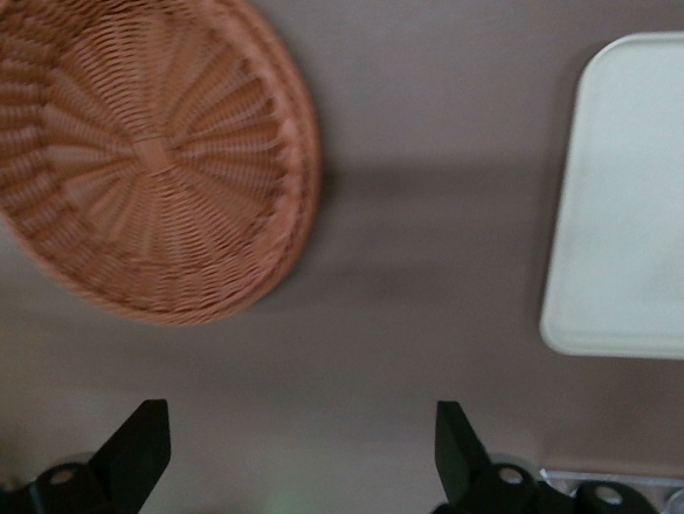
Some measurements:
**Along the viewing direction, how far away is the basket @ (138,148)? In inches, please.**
About 15.3 in.

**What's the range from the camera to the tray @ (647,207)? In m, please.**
I'd say 0.373 m.

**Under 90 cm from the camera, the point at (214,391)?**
yep

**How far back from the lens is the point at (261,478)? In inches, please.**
It's about 21.4 in away.

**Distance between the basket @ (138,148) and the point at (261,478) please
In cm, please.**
The distance is about 40.1 cm.

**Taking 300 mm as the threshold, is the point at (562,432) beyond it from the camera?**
yep

